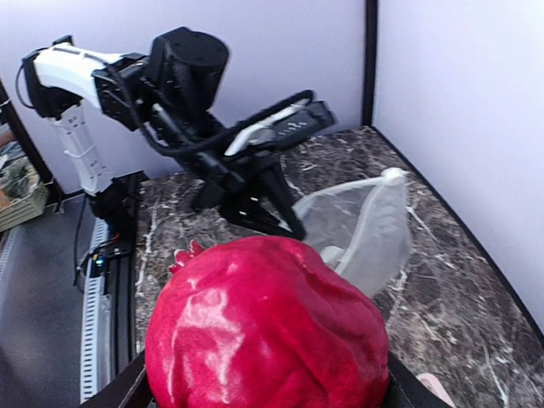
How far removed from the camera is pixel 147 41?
24.01 inches

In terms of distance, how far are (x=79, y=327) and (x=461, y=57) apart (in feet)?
3.11

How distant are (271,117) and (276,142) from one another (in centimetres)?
2.1

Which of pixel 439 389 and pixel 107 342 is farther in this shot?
pixel 107 342

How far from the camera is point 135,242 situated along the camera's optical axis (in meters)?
0.65

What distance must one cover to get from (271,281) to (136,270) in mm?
608

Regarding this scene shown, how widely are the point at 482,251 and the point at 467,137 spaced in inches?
9.56

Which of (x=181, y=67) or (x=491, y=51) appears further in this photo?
(x=491, y=51)

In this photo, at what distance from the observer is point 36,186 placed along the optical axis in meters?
0.70

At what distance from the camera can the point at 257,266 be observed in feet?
0.22

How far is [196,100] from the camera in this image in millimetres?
250

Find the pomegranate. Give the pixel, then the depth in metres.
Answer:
(266, 334), 0.058 metres

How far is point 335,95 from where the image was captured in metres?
0.85

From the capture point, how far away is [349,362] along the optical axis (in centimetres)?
6.1

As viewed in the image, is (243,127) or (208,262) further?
(243,127)

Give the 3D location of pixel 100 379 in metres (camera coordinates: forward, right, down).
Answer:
(0.413, -0.306, 0.315)

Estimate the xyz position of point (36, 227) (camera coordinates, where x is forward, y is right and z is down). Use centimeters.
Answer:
(71.2, -71.1, 7.1)

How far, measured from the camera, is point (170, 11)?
57.9cm
